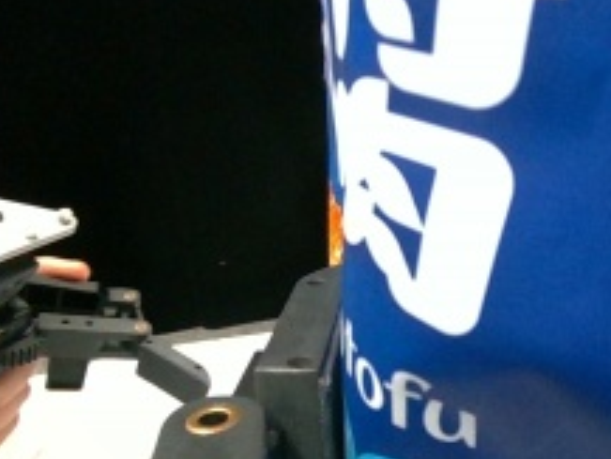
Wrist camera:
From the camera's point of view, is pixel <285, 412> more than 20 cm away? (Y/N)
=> N
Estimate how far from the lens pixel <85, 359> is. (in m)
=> I'd estimate 0.316 m.
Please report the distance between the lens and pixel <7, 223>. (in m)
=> Depth: 0.274 m.
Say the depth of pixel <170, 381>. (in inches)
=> That's 12.4 in.
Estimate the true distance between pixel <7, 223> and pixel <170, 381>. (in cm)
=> That's roughly 10.2 cm.
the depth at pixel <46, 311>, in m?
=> I'd estimate 0.312 m.
